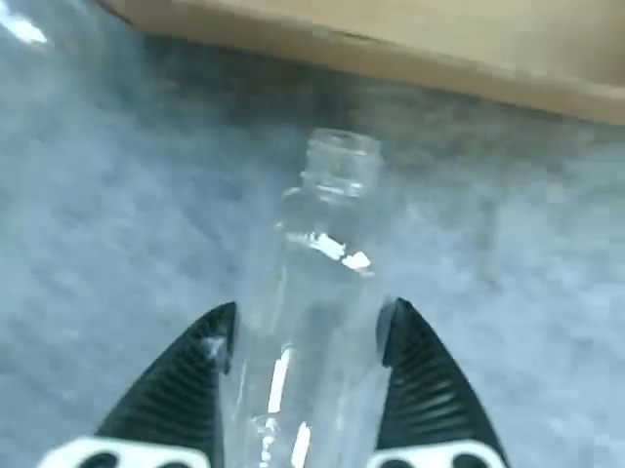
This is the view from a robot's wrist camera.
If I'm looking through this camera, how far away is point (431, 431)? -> Its depth is about 8.2 cm.
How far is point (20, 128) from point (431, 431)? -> 12.9 cm or so.
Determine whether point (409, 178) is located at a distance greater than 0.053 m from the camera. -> yes
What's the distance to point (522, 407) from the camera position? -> 13.5 cm or so.
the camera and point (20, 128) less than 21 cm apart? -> yes
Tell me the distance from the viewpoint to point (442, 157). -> 12.0 cm from the camera.
